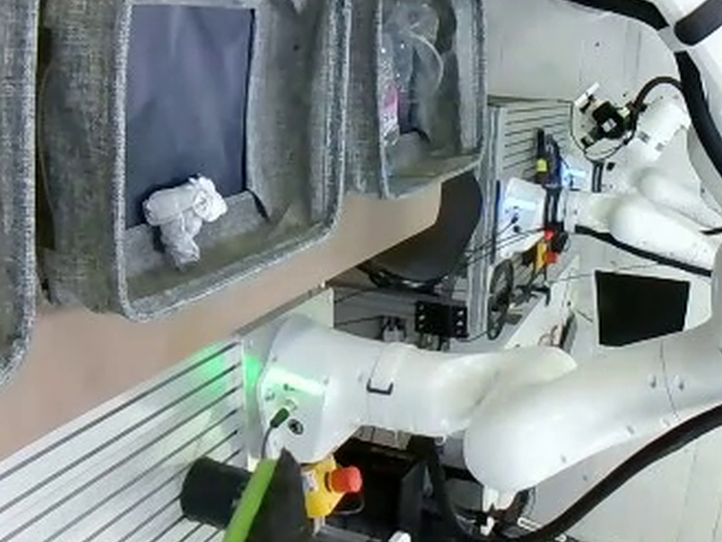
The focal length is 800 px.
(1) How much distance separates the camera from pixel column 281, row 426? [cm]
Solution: ~103.9 cm
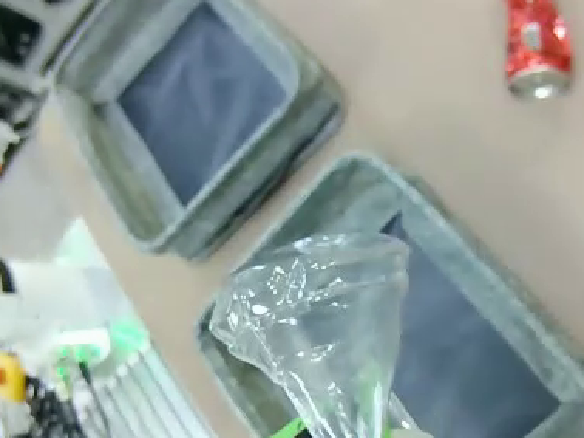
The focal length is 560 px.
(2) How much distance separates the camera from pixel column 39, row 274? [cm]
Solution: ~71.0 cm
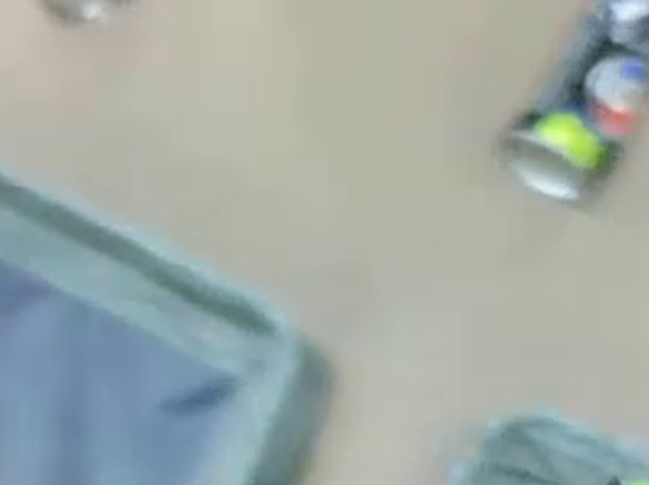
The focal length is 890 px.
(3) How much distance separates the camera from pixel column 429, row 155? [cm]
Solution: ~47.0 cm
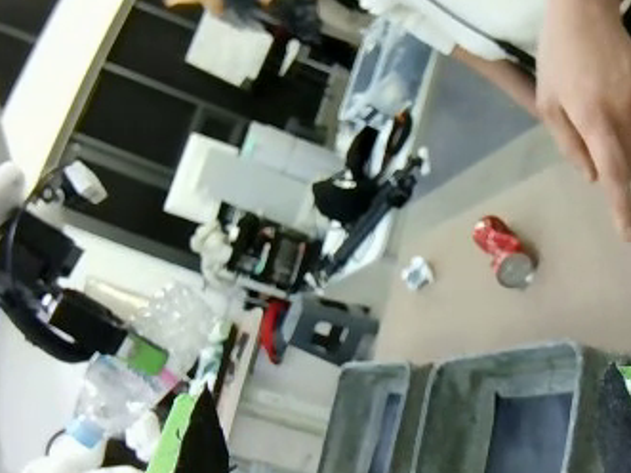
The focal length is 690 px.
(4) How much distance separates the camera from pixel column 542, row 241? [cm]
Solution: ~86.3 cm
